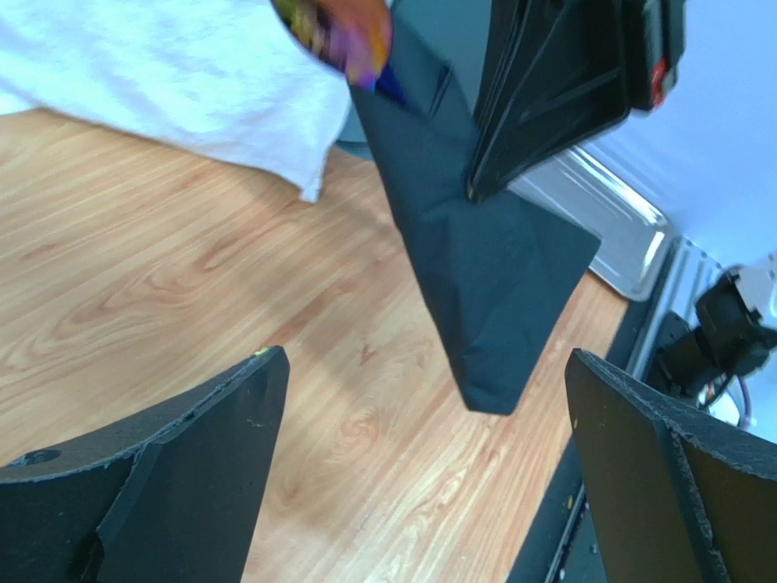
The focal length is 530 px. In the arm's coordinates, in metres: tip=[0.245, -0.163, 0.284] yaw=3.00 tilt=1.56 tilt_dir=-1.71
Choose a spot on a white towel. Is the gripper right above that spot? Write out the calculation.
White towel: at (187, 72)
Going straight down, the gripper lands at: (269, 571)
Gap right in the image ≈ -0.157 m
Gap up in the image ≈ 0.350 m
Image right, in the arm's axes = (cos(yaw), sin(yaw)) = (cos(3.00), sin(3.00)) = (-0.990, 0.141)
Image up, in the arm's axes = (-sin(yaw), cos(yaw)) = (-0.141, -0.990)
Move = gap right × image right + gap up × image up = -0.157 × (-0.990, 0.141) + 0.350 × (-0.141, -0.990) = (0.106, -0.369) m
Target = tip + move = (0.245, -0.163) + (0.106, -0.369) = (0.351, -0.532) m
Length of the move = √(0.106² + (-0.369)²) = 0.384 m
Lined up (within 0.02 m)? 0.384 ≥ 0.02, so no
